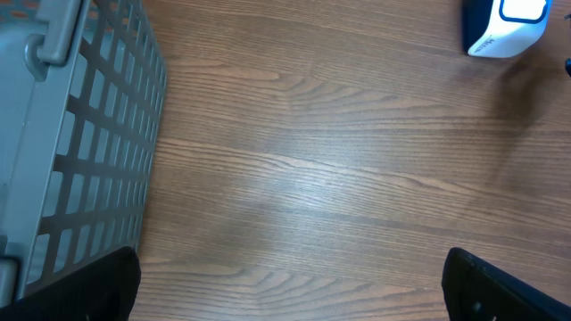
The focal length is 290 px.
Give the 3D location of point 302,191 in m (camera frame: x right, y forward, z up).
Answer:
(0.021, 0.419, -0.043)

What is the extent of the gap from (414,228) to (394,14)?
0.34 metres

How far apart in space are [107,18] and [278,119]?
25.6 centimetres

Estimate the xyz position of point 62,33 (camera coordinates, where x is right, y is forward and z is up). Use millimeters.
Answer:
(-126, 160, 72)

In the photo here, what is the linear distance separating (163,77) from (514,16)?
0.50 metres

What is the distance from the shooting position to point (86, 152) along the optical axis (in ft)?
0.66

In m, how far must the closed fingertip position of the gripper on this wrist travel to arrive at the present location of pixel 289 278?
0.33

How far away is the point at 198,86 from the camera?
42.4 cm

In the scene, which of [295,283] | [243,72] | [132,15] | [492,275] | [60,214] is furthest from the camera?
[243,72]

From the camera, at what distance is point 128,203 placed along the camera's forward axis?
0.30m

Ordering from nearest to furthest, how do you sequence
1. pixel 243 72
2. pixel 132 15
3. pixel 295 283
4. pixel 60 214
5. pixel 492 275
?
pixel 492 275 < pixel 60 214 < pixel 132 15 < pixel 295 283 < pixel 243 72

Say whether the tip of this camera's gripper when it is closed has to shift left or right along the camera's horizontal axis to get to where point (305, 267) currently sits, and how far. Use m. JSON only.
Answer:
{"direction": "right", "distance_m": 0.027}

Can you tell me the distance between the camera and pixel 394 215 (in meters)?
0.43

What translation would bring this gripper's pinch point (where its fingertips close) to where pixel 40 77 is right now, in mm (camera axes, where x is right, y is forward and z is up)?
(-137, 65, 81)

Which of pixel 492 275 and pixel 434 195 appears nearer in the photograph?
pixel 492 275

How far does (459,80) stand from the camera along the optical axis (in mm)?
465

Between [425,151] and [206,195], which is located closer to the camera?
[206,195]

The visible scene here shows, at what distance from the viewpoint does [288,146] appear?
42.5 cm

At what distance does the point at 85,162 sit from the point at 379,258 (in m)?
0.38

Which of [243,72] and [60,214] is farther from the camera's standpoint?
[243,72]

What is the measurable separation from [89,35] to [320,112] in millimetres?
305

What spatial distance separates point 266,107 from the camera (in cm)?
42.9

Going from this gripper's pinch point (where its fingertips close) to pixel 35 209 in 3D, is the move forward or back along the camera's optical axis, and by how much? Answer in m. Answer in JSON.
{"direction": "forward", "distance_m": 0.057}

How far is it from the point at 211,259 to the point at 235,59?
0.29 meters

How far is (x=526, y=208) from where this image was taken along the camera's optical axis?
0.45 meters

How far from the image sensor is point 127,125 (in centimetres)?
26.7

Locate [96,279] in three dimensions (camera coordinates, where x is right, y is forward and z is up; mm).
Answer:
(-50, 75, -31)
